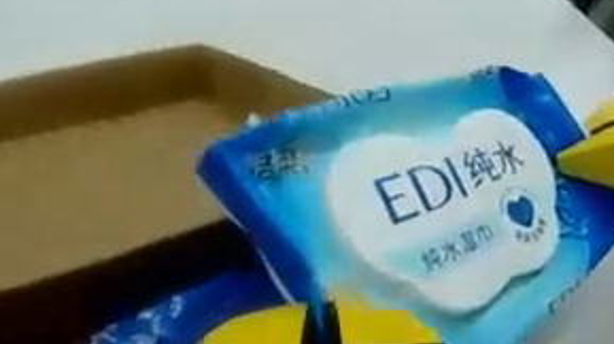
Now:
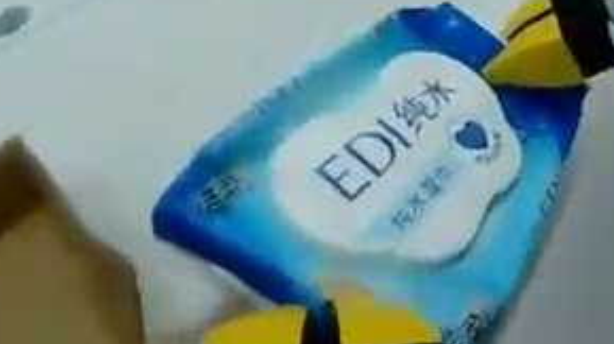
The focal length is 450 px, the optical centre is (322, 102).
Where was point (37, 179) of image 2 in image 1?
[201, 77]
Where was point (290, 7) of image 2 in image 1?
[382, 37]
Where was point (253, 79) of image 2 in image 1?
[352, 74]
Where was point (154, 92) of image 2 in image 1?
[281, 57]
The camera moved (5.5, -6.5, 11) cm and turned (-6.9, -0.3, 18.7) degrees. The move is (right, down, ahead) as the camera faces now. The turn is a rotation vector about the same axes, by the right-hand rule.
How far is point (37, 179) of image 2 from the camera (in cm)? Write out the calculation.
Match in image 1: (201, 77)
Lens distortion: too large to triangulate
Estimated depth ≈ 19.3 cm
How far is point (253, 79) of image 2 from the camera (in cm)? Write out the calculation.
Match in image 1: (352, 74)
Lens distortion: small
With the camera's turn undone = (352, 74) rotated by (6.9, 0.3, -18.7) degrees = (335, 11)
Disparity in x = 335 − 253 = 82 px
Pixels from centre = 335 − 322 = 13 px
Depth = (focal length × move right − pixels from centre × move ahead) ÷ disparity = (450 × 5.5 − 13 × 11) ÷ 82 = (2475 − 143) ÷ 82 = 2332 ÷ 82 = 28.4 cm
